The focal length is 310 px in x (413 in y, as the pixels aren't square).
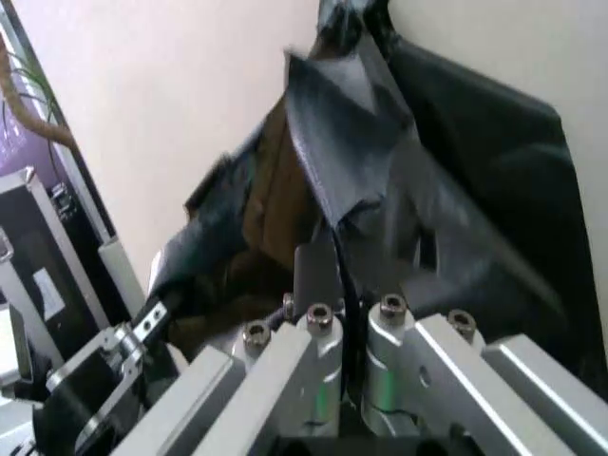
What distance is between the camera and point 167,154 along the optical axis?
21.38 inches

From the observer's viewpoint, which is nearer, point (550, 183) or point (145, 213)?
point (550, 183)

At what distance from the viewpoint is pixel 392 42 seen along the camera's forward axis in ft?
1.041

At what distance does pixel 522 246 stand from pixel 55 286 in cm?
114.8

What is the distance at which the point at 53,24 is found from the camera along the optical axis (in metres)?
0.508

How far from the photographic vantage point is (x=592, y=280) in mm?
298

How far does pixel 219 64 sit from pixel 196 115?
3.21 inches

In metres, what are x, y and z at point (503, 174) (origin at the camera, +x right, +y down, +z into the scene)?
(0.205, -0.042, 0.310)

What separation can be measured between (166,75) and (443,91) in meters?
0.418

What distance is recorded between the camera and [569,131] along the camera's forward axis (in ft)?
0.969

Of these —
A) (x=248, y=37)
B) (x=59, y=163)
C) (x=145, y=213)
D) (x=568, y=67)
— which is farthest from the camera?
(x=59, y=163)

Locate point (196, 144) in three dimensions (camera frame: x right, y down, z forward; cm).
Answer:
(-17.7, -10.7, 52.1)

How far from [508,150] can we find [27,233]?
115.1cm

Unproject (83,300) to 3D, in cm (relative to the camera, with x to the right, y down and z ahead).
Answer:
(-69.3, 16.9, 97.5)

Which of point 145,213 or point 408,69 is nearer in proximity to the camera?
point 408,69

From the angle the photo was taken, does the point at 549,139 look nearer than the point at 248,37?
Yes

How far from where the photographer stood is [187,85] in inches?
19.41

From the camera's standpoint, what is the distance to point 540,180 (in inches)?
11.67

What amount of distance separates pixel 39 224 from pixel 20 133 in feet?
1.714

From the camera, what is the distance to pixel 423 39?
0.327 meters

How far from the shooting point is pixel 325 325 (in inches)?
3.42

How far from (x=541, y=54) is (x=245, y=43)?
34.2 cm

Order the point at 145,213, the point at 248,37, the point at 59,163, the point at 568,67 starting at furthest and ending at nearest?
the point at 59,163, the point at 145,213, the point at 248,37, the point at 568,67
